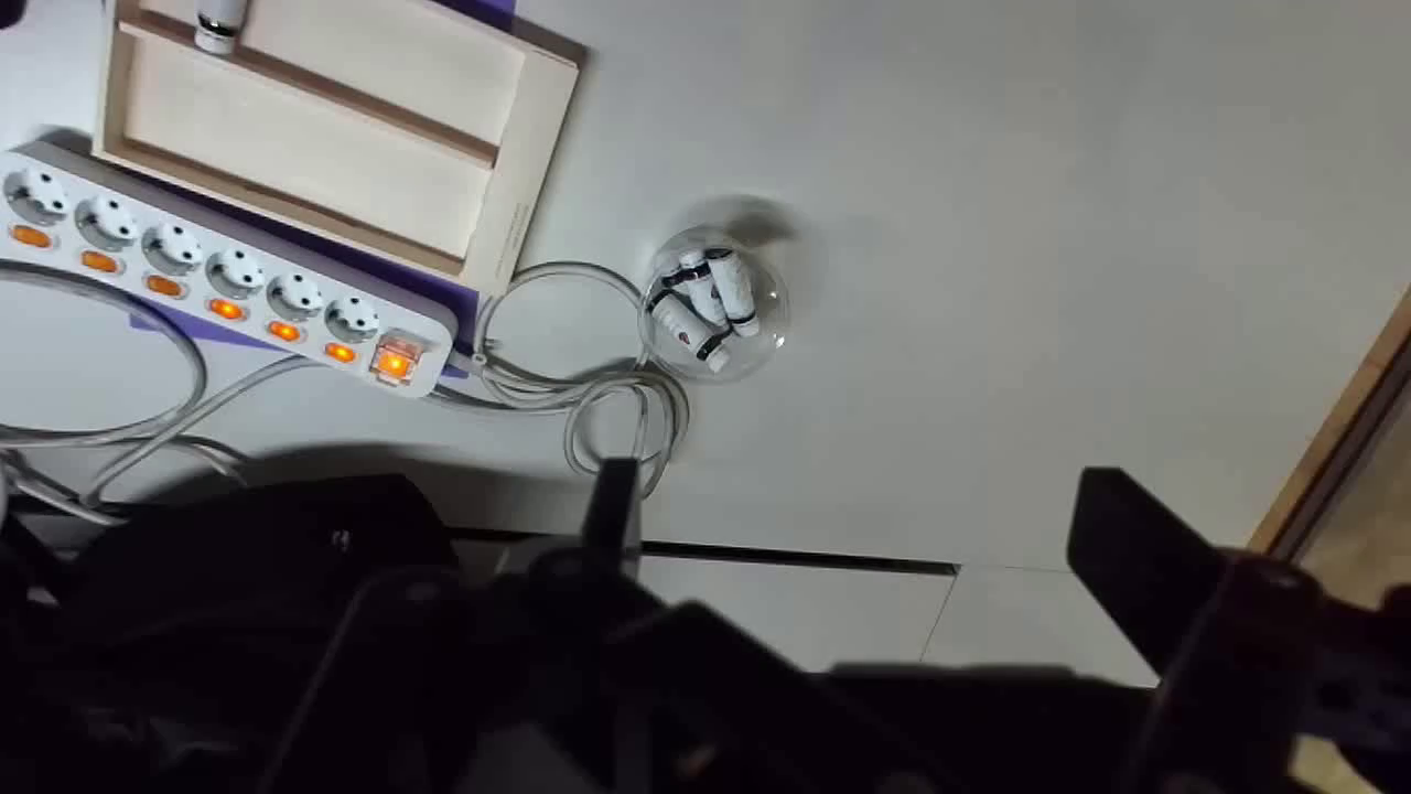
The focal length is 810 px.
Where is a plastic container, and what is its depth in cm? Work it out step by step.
Pixel: (678, 354)
Endpoints: (642, 304), (787, 304)
Size in the image = 787 - 642 = 145 px
Physical size: about 12.5 cm
Depth = focal length * physical size / size in the image = 810 * 12.5 / 145 = 69.8 cm
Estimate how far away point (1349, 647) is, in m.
0.111
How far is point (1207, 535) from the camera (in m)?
0.920
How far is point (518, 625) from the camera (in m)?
0.111
